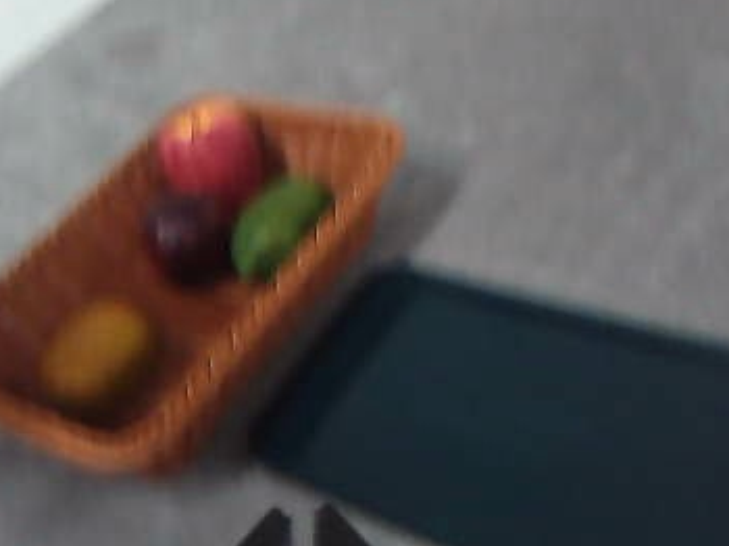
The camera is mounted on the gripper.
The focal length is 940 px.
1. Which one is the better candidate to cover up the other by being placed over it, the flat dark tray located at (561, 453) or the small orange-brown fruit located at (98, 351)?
The flat dark tray.
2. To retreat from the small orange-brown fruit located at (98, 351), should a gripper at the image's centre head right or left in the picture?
Right.
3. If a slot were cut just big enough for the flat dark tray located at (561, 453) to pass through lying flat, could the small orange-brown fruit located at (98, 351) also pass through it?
Yes.
